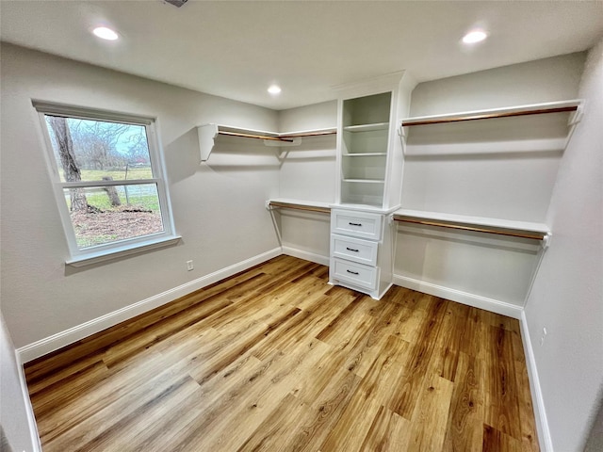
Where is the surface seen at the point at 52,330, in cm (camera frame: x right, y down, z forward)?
(-206, 87, 202)

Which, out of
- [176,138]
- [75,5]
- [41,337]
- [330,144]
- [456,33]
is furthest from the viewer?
[330,144]

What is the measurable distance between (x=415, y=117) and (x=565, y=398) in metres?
2.45

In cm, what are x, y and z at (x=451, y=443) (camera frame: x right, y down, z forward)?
(83, 121, 135)

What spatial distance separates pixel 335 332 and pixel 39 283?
245 cm

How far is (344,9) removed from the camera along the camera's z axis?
132 centimetres

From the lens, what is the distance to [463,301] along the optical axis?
2.66 m

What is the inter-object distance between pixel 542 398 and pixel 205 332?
2.47 metres

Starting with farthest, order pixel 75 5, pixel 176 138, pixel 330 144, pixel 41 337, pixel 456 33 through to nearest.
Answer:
1. pixel 330 144
2. pixel 176 138
3. pixel 41 337
4. pixel 456 33
5. pixel 75 5

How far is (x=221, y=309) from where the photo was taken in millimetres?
2625

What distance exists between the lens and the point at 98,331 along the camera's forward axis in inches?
89.0

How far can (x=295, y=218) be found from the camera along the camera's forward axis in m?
3.94

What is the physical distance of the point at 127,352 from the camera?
80.4 inches

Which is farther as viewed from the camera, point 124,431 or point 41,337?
point 41,337

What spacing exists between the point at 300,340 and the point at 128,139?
2.48 meters

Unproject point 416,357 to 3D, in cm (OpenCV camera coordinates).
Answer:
(93, 105, 196)

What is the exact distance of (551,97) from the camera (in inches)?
78.7

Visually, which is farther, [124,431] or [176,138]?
[176,138]

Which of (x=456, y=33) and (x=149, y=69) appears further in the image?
(x=149, y=69)

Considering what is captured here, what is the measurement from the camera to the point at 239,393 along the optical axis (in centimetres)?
167

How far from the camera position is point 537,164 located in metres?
2.13

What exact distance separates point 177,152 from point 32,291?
1669 mm

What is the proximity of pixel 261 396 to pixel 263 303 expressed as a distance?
44.4 inches
